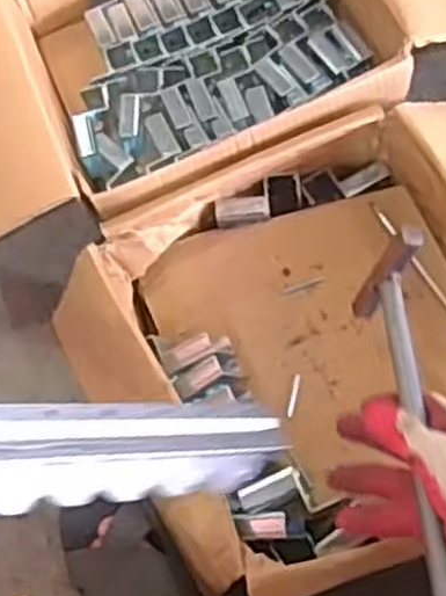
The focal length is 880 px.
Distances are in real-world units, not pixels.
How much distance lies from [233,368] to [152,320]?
0.324 ft

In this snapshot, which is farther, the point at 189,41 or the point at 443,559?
the point at 189,41

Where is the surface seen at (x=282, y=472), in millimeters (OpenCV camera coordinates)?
(47, 138, 700)

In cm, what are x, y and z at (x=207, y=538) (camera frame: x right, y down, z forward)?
(-1.2, 18.3, 67.7)

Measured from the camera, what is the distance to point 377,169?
0.85 m

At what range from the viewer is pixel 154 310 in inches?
31.62

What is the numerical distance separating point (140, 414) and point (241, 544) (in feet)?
0.70

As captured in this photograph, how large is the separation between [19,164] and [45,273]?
163 millimetres

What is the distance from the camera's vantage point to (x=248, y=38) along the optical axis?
88.4 centimetres

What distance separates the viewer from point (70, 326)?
2.703ft

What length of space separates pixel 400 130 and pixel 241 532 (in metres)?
0.36

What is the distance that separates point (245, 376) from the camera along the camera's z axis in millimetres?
757

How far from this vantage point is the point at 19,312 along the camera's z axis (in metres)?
0.87

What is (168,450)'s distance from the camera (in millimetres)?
518

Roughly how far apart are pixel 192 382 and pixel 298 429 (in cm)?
9.7

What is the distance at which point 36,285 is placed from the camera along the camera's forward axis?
2.896 feet

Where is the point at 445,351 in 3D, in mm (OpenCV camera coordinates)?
(188, 45, 747)

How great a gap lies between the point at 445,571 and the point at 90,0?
2.256 ft

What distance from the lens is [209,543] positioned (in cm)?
67.6
